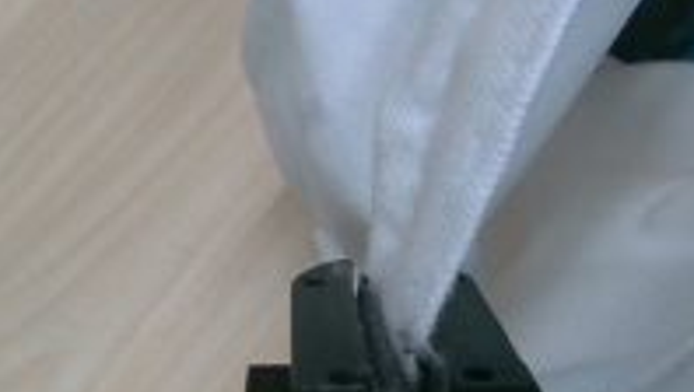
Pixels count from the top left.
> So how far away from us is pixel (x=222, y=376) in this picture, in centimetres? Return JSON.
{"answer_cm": 23.8}
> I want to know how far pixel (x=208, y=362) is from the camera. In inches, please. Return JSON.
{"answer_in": 9.4}
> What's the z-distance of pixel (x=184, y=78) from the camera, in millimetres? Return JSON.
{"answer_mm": 262}
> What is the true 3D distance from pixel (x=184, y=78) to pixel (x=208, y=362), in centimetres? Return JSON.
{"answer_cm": 9.6}
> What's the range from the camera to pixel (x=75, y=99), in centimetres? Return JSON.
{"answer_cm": 25.9}
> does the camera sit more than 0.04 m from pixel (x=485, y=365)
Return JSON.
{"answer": true}
